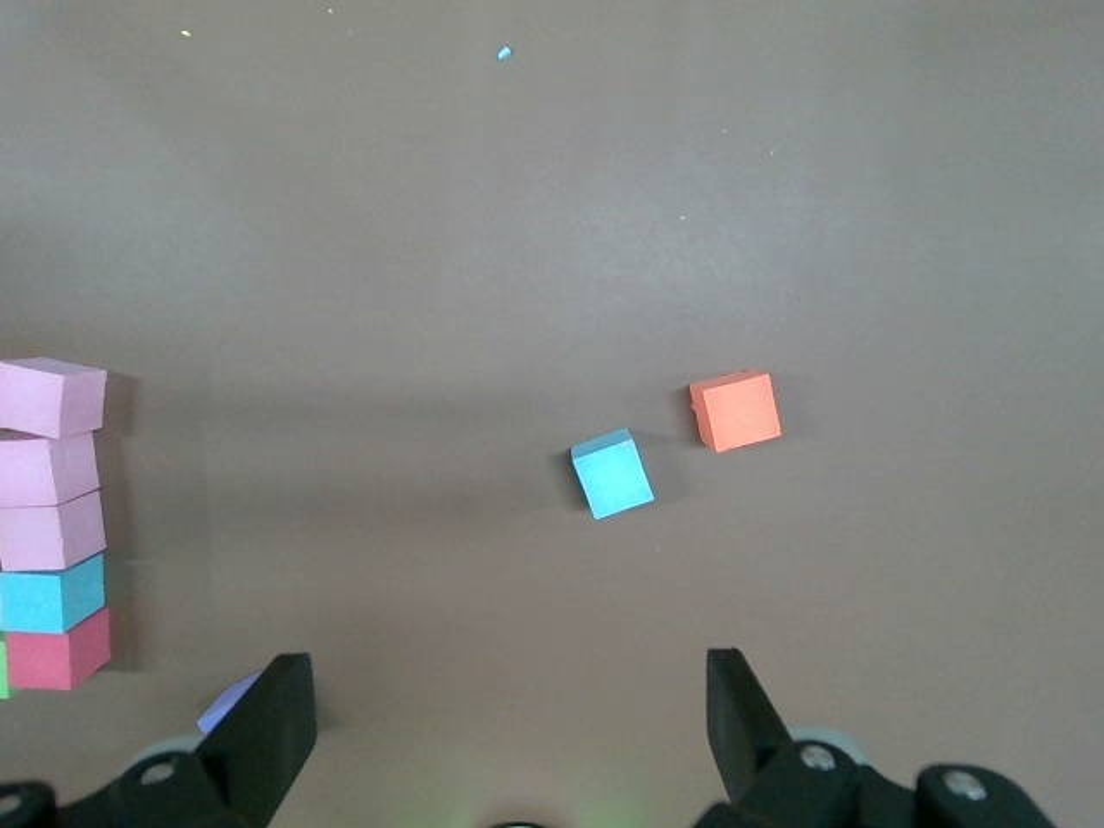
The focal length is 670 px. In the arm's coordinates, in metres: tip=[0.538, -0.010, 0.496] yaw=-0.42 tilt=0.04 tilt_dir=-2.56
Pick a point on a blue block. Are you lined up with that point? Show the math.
Blue block: at (608, 461)
Where the gripper would land: (550, 402)
Gap right in the image ≈ 0.052 m
Gap up in the image ≈ -0.048 m
Image right, in the arm's axes = (cos(yaw), sin(yaw)) = (cos(-0.42), sin(-0.42)) = (0.913, -0.408)
Image up, in the arm's axes = (-sin(yaw), cos(yaw)) = (0.408, 0.913)
Move = gap right * image right + gap up * image up = 0.052 * (0.913, -0.408) + (-0.048) * (0.408, 0.913) = (0.028, -0.065) m
Target = tip + move = (0.538, -0.010) + (0.028, -0.065) = (0.566, -0.075) m
Distance to move = sqrt(0.028^2 + (-0.065)^2) = 0.071 m
Lined up (within 0.02 m)? 0.071 >= 0.02, so no
